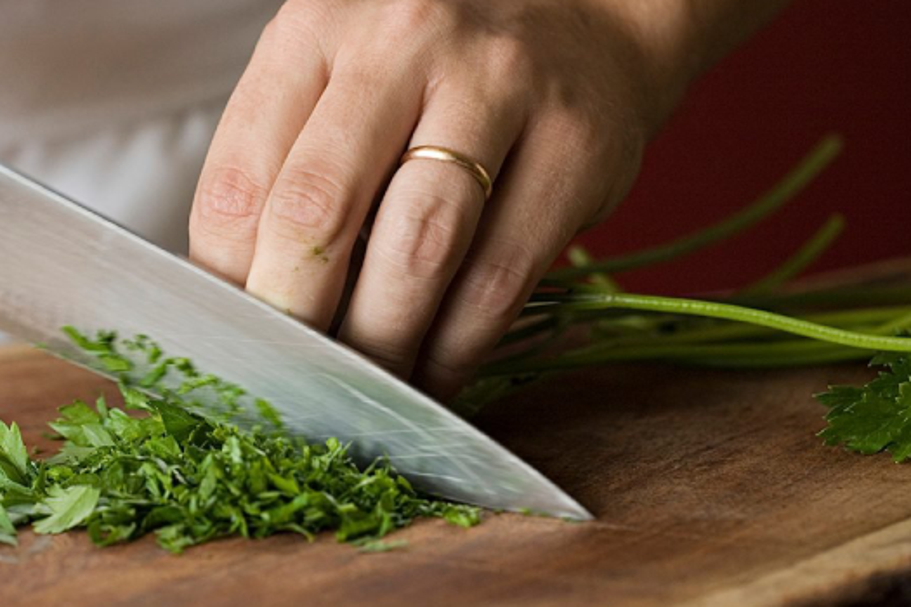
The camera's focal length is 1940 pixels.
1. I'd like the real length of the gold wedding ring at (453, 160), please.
20 mm
